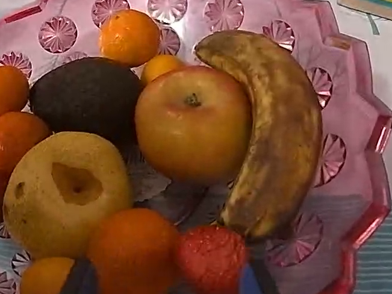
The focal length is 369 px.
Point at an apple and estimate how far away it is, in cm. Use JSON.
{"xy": [194, 131], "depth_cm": 17.5}
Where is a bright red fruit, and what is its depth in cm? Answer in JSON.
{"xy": [211, 261], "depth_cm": 14.0}
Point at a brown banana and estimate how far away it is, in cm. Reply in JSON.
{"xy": [278, 131], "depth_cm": 15.8}
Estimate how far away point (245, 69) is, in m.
0.184
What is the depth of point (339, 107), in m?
0.170
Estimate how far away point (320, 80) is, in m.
0.185
